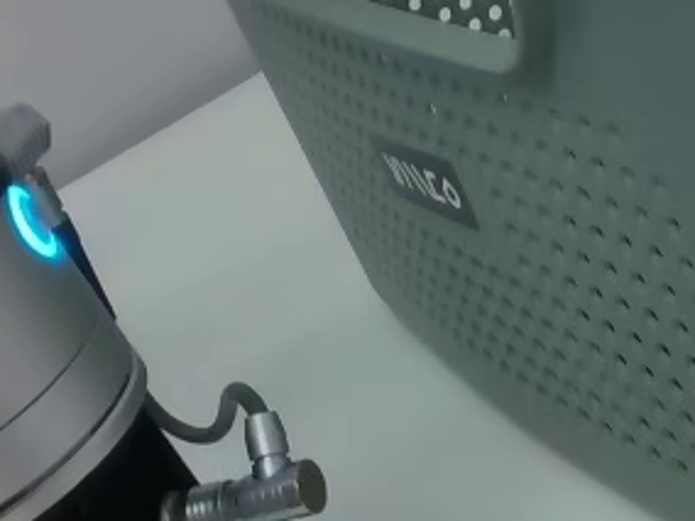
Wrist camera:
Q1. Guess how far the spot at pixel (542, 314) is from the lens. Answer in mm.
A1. About 388 millimeters.

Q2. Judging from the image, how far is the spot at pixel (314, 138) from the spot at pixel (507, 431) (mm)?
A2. About 116 millimeters.

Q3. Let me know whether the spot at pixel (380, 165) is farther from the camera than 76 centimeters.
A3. No.

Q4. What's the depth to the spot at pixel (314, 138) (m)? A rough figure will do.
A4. About 0.50 meters.

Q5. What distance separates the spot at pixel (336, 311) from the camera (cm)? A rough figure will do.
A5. About 59 centimeters.

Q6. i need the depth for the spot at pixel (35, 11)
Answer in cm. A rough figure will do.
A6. About 83 centimeters.

